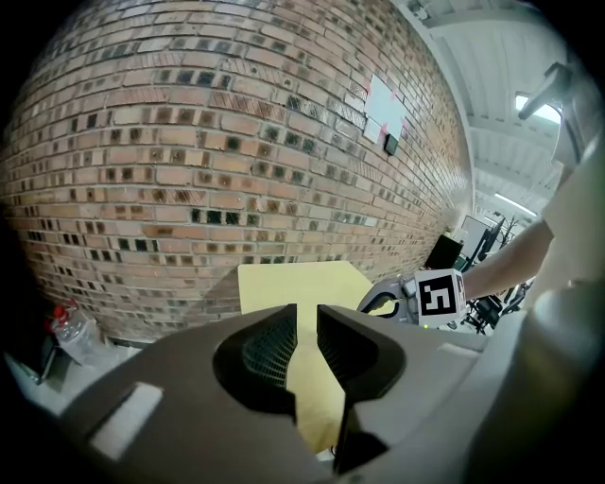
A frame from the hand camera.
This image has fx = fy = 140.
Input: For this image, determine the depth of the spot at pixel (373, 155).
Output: 0.580 m
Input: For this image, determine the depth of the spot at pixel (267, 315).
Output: 0.083 m
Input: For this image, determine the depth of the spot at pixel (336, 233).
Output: 0.706 m
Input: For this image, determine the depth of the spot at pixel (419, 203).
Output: 0.985 m
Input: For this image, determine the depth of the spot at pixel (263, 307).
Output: 0.401 m
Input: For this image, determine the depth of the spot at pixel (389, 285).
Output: 0.233 m
